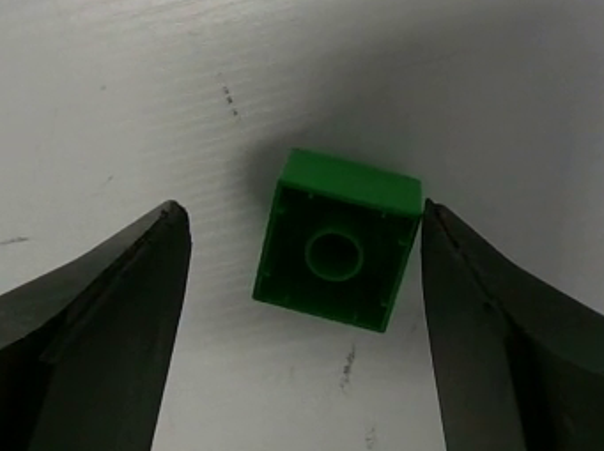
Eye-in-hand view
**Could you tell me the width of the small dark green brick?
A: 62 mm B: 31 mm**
B

